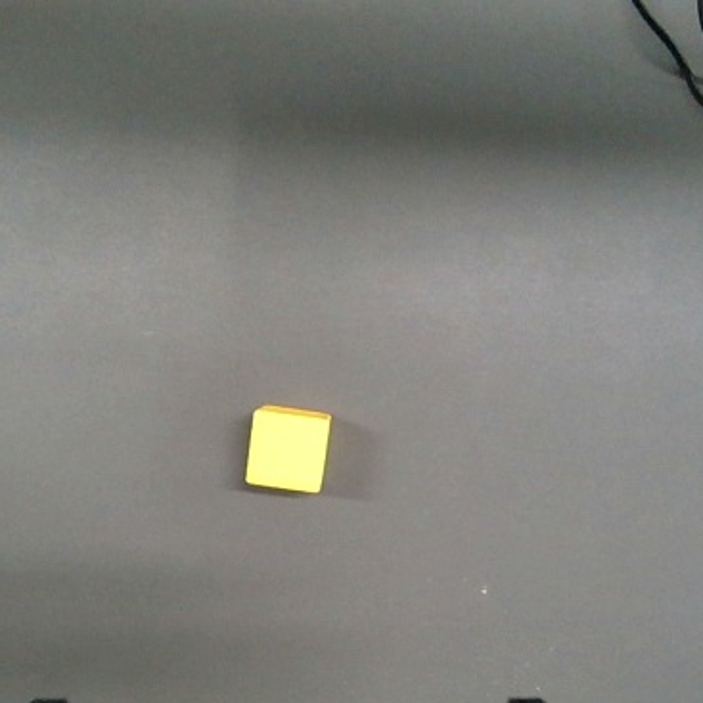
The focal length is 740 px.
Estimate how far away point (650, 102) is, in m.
0.510
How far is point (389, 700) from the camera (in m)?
0.565
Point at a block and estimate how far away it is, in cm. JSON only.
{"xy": [290, 439], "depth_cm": 49.8}
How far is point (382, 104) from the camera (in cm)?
51.3
